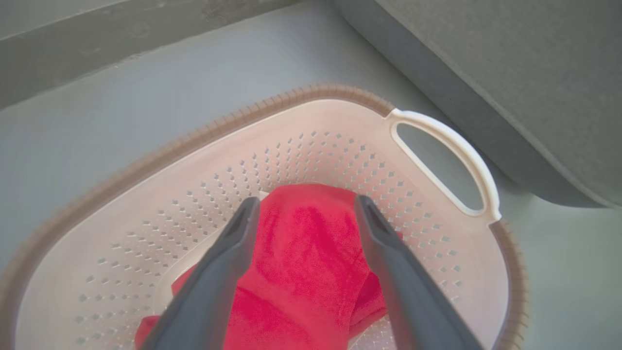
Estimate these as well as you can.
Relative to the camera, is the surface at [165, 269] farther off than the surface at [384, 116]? yes
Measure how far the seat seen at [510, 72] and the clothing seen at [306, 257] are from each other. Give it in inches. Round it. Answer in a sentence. Going straight from the seat seen at [510, 72] to the clothing seen at [306, 257] covers 11 inches.
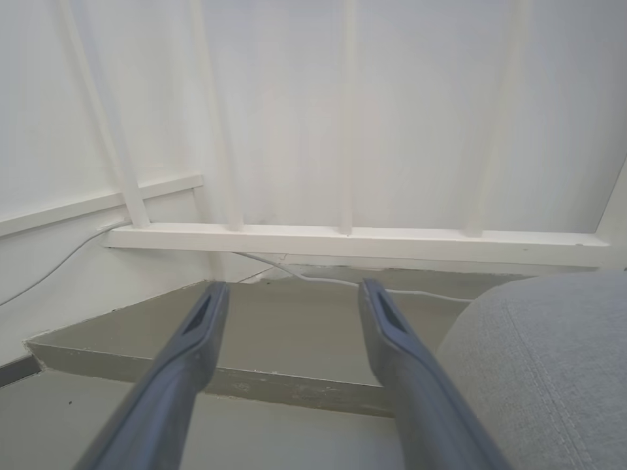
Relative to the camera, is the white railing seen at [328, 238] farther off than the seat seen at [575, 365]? yes
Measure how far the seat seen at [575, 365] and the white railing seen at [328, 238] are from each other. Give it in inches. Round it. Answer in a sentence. Going straight from the seat seen at [575, 365] to the white railing seen at [328, 238] covers 15 inches.
